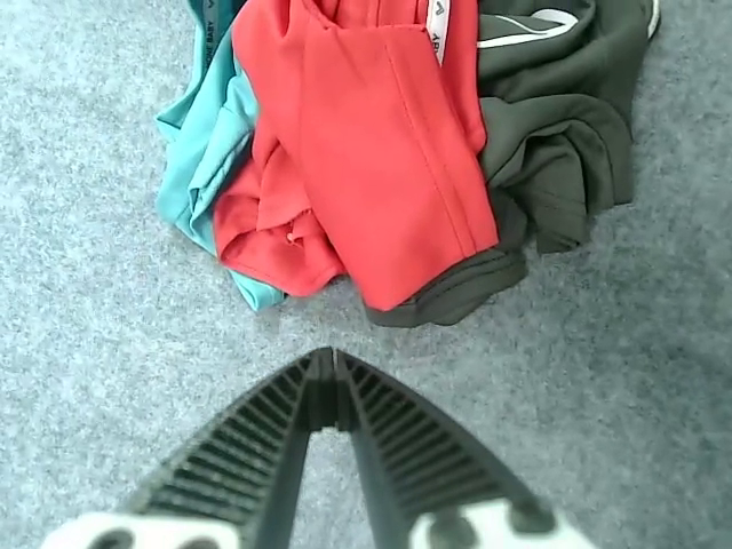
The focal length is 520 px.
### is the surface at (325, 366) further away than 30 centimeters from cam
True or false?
False.

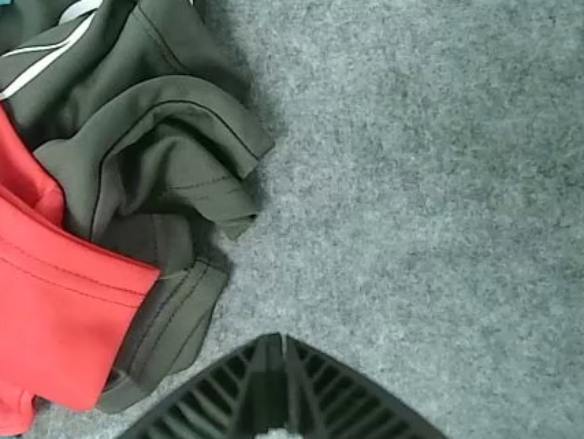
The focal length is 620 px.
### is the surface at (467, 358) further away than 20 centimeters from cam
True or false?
True.

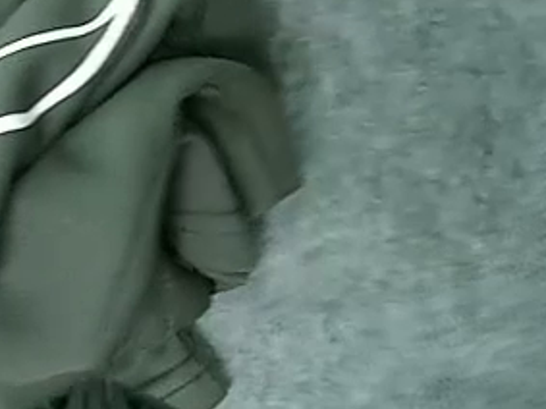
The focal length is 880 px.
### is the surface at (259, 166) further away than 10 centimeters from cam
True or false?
True.

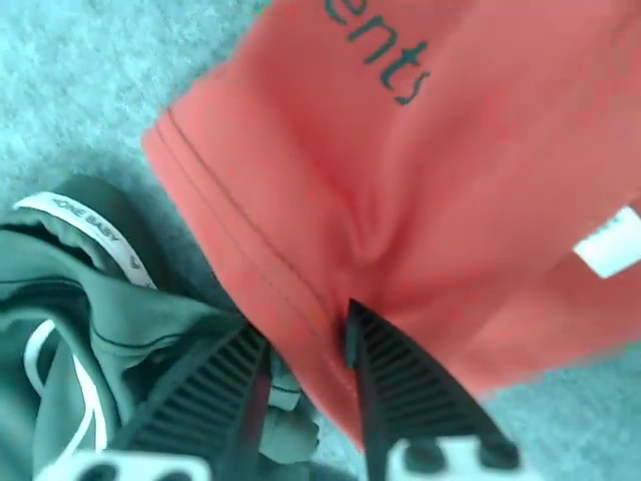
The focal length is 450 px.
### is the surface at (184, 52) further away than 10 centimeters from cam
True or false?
True.

